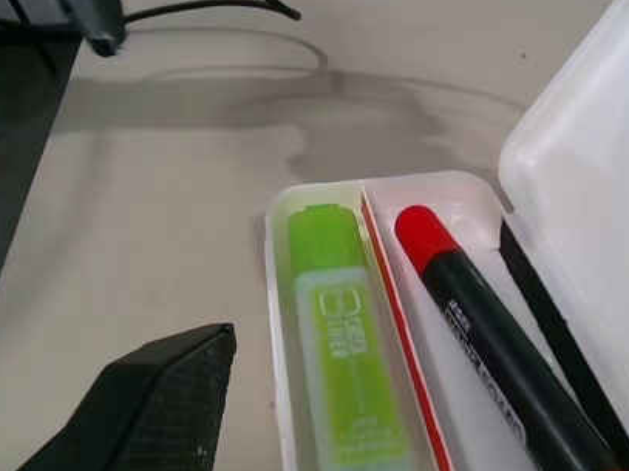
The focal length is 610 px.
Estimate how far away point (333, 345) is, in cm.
17.9
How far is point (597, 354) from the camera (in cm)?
18.3
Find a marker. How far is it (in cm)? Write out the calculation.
Position in the image: (512, 377)
Edge pixels: (483, 379), (536, 347)
Size in the image = sqrt((536 - 483)^2 + (379 - 347)^2) = 62 px
Physical size ≈ 1.8 cm
Depth = focal length * physical size / size in the image = 610 * 1.8 / 62 = 17.7 cm
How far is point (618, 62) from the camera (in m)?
0.20
